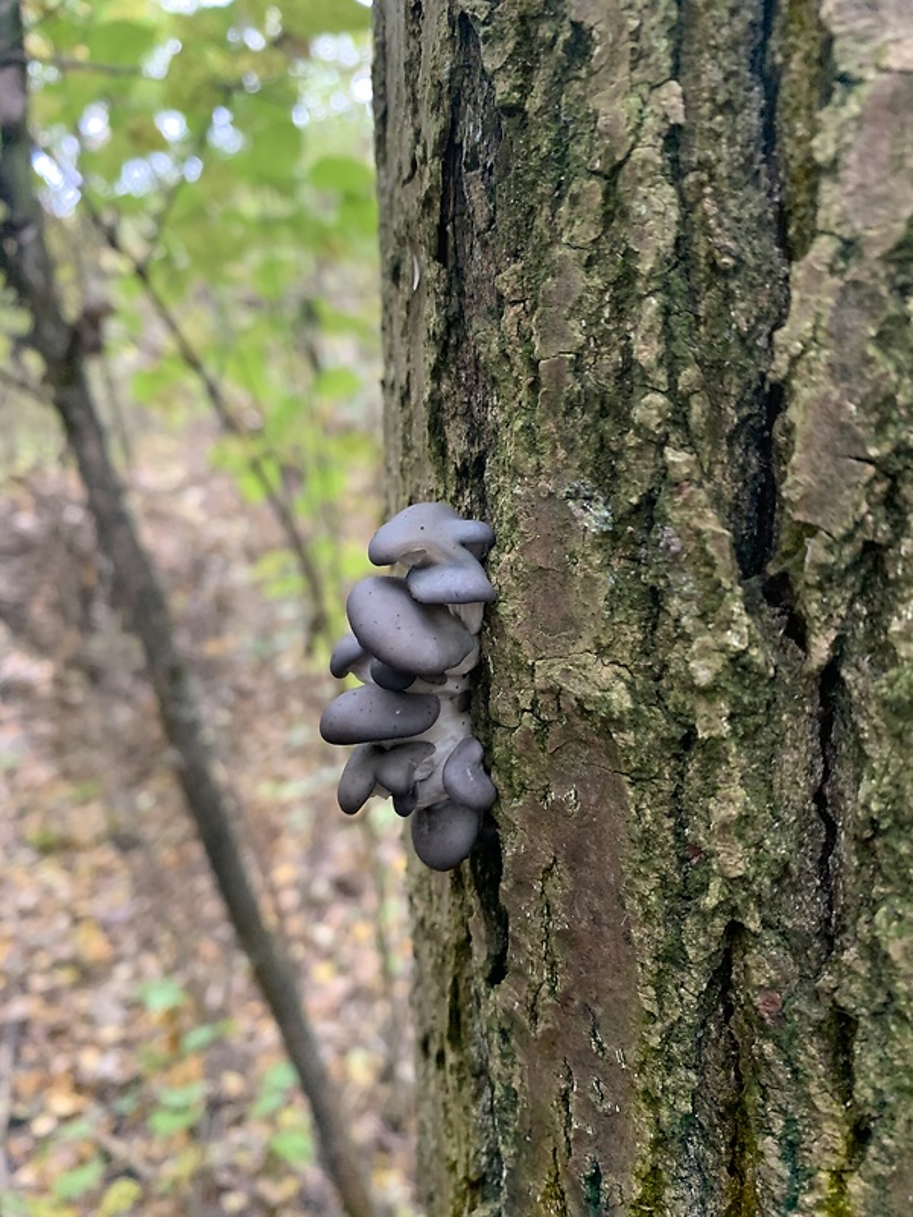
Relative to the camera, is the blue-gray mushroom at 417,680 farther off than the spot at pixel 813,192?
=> yes
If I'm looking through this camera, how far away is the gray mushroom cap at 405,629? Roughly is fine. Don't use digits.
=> three hundred eighty-three millimetres
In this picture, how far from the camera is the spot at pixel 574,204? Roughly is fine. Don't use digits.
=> three hundred forty-six millimetres
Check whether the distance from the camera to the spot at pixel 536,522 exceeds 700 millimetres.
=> no
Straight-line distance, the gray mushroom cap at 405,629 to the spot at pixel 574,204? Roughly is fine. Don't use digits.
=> one hundred forty-four millimetres
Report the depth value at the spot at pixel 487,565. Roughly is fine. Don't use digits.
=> three hundred seventy-eight millimetres
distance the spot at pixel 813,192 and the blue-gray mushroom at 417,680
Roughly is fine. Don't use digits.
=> two hundred millimetres
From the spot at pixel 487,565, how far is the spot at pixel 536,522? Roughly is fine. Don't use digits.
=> twenty-five millimetres
